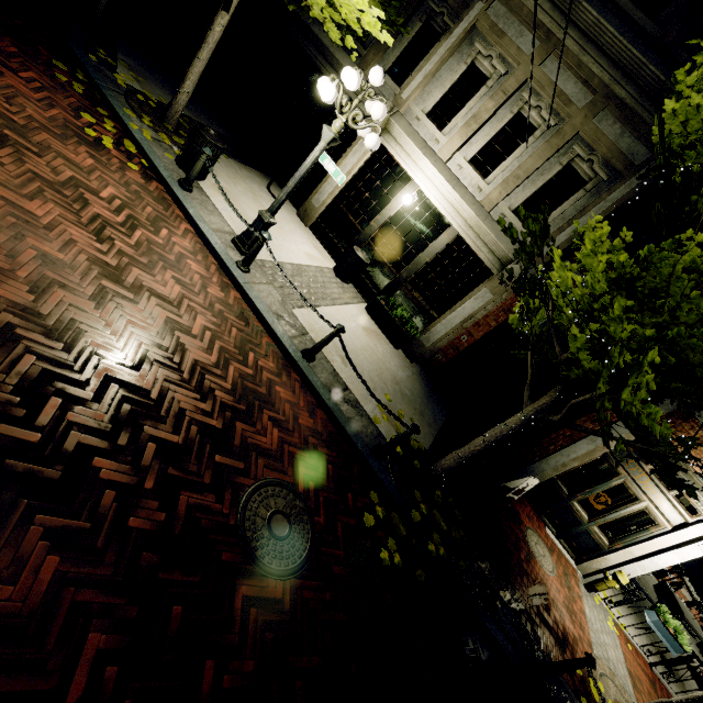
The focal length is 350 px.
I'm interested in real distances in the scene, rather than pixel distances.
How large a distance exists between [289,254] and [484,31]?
6458 mm

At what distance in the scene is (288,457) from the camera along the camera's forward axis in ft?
14.9

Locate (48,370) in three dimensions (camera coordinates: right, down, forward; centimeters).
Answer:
(-271, 17, 314)

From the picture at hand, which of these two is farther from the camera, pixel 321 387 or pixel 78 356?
pixel 321 387

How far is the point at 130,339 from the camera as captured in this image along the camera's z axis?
155 inches

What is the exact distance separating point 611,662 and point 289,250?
11053mm

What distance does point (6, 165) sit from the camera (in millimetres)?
4180

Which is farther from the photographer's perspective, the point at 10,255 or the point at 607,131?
the point at 607,131

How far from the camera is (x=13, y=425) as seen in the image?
8.95ft

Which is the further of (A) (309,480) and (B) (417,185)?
(B) (417,185)

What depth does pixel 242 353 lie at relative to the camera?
5129mm

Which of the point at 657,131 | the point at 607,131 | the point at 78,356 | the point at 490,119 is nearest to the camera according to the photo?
the point at 78,356

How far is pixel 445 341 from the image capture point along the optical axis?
9.34 metres

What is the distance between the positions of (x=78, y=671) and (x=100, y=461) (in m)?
1.39

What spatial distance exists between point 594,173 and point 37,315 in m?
9.62

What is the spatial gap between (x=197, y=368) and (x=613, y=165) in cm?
872

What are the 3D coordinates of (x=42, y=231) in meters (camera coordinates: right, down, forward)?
(-3.50, -1.36, 3.98)

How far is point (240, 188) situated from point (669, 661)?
50.0ft

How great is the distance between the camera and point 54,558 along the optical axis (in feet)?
7.98

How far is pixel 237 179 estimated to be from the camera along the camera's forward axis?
874 centimetres

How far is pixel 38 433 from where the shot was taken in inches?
111

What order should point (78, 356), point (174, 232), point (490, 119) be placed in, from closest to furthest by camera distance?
point (78, 356) → point (174, 232) → point (490, 119)

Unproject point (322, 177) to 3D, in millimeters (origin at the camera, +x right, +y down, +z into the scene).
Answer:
(-851, -5089, 10273)
